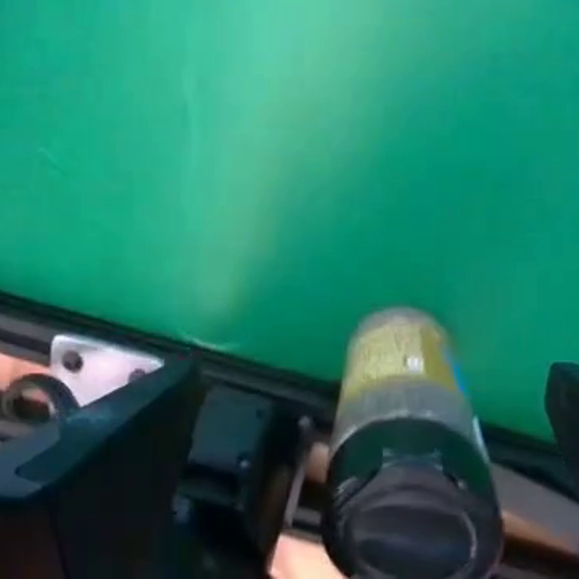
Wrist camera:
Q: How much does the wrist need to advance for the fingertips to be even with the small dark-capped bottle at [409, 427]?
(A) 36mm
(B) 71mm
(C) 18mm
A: (C)
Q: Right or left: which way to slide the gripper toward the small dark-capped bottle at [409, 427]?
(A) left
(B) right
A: (B)
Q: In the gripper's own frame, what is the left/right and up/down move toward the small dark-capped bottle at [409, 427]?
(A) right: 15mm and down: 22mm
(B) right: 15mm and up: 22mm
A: (A)
